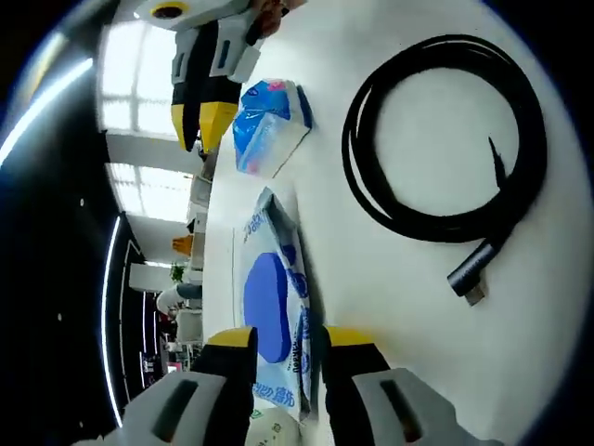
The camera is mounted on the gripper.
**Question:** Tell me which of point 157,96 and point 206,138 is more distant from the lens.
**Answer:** point 157,96

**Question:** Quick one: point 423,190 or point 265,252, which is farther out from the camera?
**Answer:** point 265,252

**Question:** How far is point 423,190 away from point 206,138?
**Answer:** about 163 mm

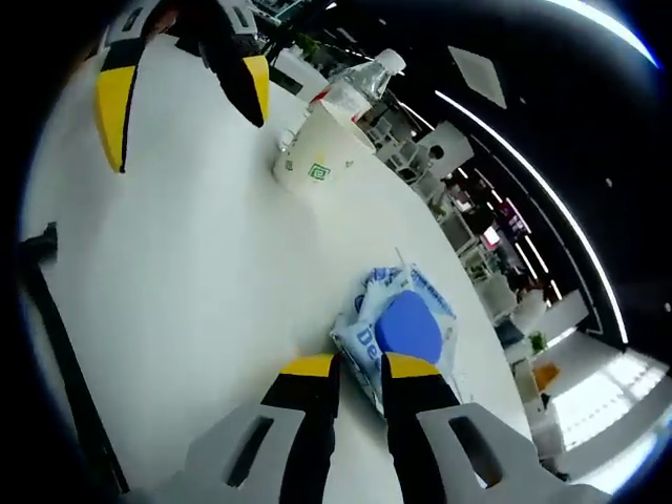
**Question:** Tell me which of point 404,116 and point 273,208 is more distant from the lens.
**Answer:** point 404,116

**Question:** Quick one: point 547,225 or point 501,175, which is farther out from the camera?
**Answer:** point 501,175

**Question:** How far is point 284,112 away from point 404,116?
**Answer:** about 5228 mm

